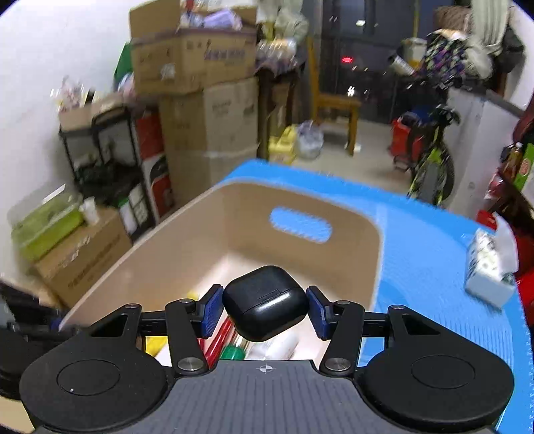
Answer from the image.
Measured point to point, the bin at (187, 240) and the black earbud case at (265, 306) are 0.186 m apart.
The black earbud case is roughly 0.040 m across.
